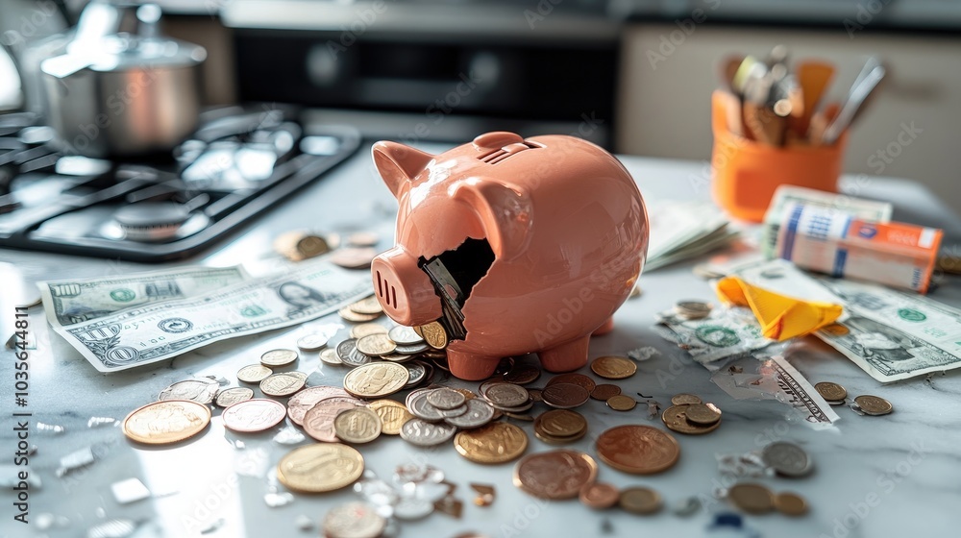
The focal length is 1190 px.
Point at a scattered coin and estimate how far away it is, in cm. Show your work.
Position in the image: (638, 449)
Opposite edges: (596, 445), (679, 453)
Size in the image = sqrt((679 - 596)**2 + (453 - 445)**2) = 83 px
Real size ~ 3.4 cm
Distance = focal length * real size / size in the image = 1190 * 3.4 / 83 = 48.7 cm
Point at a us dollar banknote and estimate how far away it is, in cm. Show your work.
Position in the image: (214, 317)
Opposite edges: (73, 346), (367, 280)
Size in the image = sqrt((367 - 73)**2 + (346 - 280)**2) = 301 px
Real size ~ 14.8 cm
Distance = focal length * real size / size in the image = 1190 * 14.8 / 301 = 58.5 cm
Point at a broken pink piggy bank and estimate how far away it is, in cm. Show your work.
Position in the image: (511, 246)
Opposite edges: (379, 256), (646, 248)
Size in the image = sqrt((646 - 379)**2 + (256 - 248)**2) = 267 px
Real size ~ 11.5 cm
Distance = focal length * real size / size in the image = 1190 * 11.5 / 267 = 51.3 cm
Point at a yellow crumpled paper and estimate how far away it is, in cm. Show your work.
Position in the image: (778, 309)
Opposite edges: (717, 290), (833, 322)
Size in the image = sqrt((833 - 717)**2 + (322 - 290)**2) = 120 px
Real size ~ 5.9 cm
Distance = focal length * real size / size in the image = 1190 * 5.9 / 120 = 58.5 cm
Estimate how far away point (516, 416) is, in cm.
50.5
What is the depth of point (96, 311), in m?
0.582
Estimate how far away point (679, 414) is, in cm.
50.7
